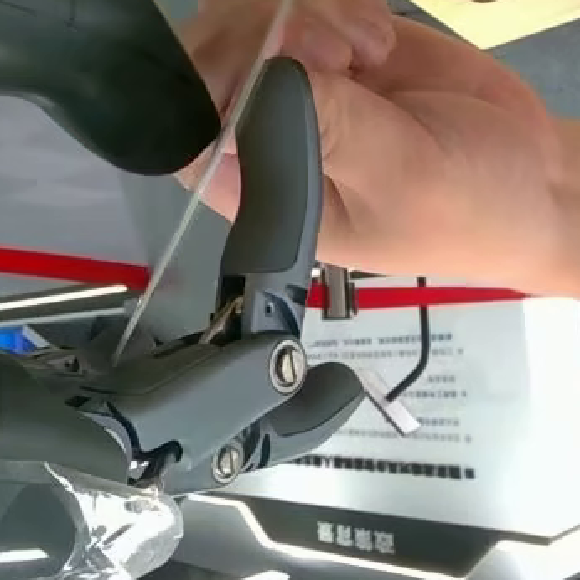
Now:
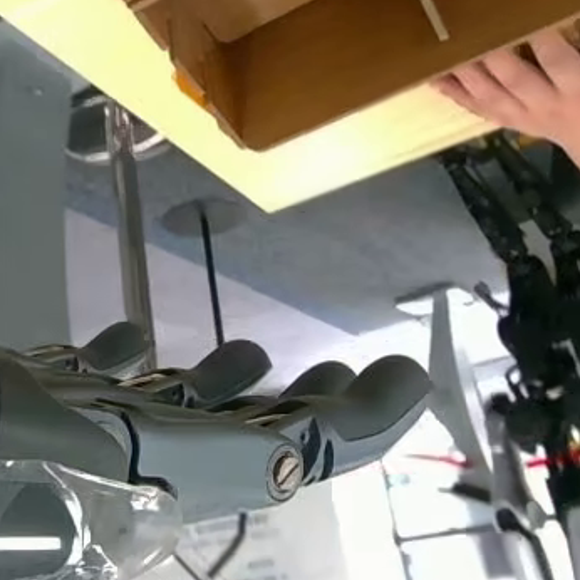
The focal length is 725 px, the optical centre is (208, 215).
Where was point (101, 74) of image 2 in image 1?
out of view
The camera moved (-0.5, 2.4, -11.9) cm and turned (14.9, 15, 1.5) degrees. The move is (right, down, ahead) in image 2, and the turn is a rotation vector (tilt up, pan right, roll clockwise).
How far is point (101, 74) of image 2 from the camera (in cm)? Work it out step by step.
Same point in image 1: out of view, so can't triangulate
Depth by eye ≈ 49.0 cm
